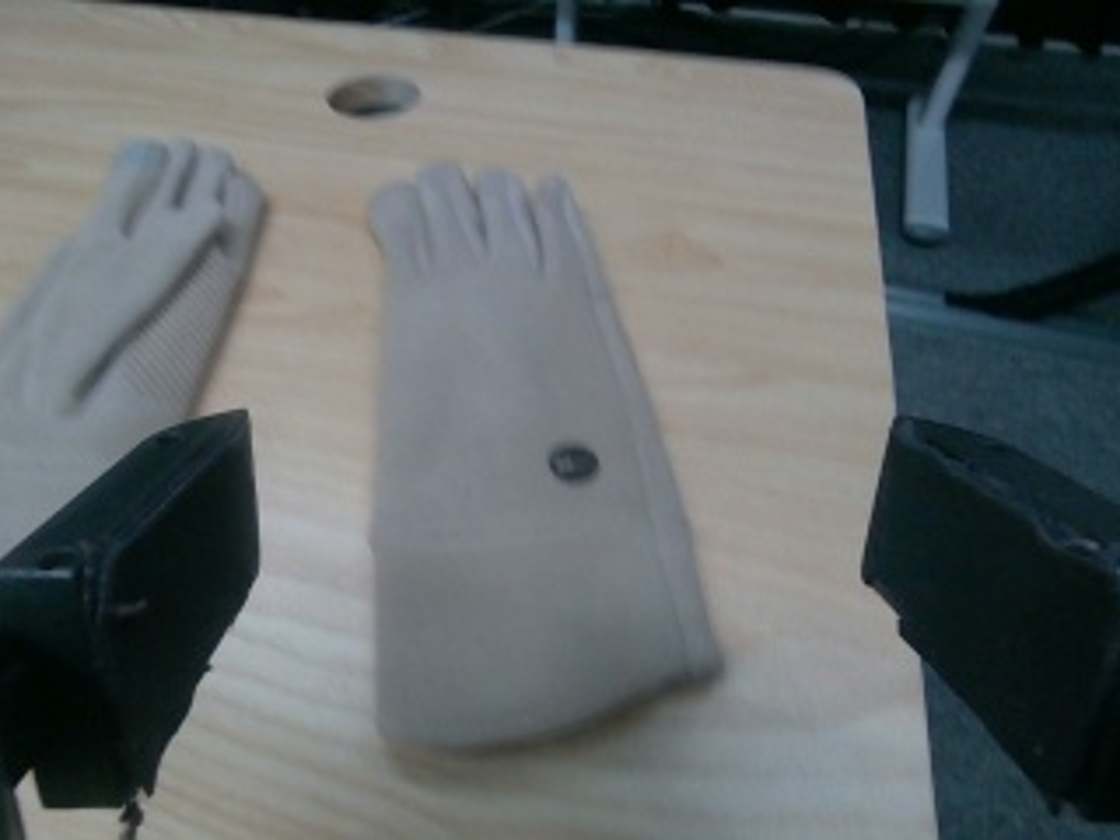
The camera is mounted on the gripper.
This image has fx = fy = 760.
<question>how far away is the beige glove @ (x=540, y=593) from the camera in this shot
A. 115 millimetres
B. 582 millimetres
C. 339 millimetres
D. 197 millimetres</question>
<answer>D.</answer>
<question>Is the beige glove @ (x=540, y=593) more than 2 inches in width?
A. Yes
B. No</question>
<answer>A.</answer>
